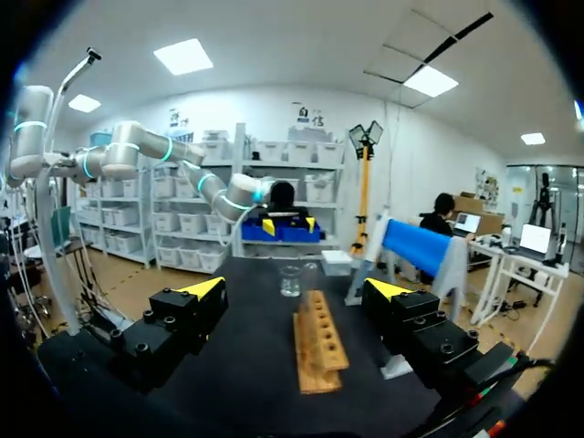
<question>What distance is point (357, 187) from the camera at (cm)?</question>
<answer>254 cm</answer>
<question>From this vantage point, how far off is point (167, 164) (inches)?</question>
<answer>75 in</answer>
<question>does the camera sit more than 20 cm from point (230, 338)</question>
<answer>Yep</answer>
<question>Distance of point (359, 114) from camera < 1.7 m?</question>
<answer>Nope</answer>
